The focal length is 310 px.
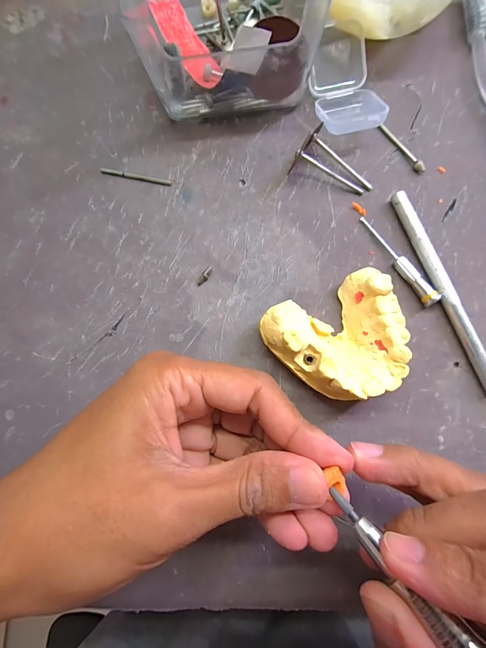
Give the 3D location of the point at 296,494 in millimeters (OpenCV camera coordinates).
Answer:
(19, 59, 108)

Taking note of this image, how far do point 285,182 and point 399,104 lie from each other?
0.086 m

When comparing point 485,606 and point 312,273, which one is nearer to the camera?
point 485,606

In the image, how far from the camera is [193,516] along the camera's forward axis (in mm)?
99

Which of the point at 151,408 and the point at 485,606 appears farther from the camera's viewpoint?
the point at 151,408

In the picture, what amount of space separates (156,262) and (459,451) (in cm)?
19.0

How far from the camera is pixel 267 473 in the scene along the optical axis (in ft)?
0.362

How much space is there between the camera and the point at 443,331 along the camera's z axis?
0.169 m

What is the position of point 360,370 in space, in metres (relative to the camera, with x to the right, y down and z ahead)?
(0.056, 0.022, 0.151)

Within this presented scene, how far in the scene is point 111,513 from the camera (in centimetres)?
9.4

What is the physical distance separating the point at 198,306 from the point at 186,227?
0.159 ft

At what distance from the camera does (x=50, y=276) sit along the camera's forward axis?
18.3cm

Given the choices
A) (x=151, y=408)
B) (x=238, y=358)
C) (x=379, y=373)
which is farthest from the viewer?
(x=238, y=358)

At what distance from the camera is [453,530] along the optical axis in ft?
0.321

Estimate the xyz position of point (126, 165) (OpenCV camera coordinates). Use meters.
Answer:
(-0.071, -0.097, 0.192)

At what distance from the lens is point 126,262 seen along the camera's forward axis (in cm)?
18.2

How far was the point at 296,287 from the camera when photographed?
17.6 cm

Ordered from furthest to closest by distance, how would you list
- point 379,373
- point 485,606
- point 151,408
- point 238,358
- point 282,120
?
point 282,120
point 238,358
point 379,373
point 151,408
point 485,606

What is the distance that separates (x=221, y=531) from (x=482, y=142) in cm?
26.3

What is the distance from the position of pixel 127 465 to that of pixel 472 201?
220mm

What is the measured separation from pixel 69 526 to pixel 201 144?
0.200 m

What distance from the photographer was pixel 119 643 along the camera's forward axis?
220 millimetres

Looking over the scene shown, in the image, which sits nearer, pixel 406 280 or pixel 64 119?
pixel 406 280
